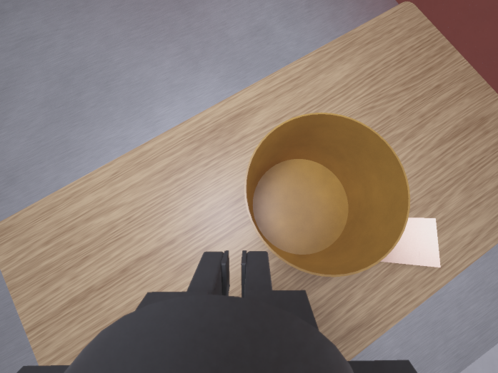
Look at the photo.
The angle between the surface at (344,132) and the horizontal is 88 deg.
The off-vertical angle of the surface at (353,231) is 5 deg.
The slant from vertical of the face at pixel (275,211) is 90 deg.
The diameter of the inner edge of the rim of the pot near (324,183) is 5.1 in.
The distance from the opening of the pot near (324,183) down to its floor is 4.1 in.
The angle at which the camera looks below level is 79 deg.
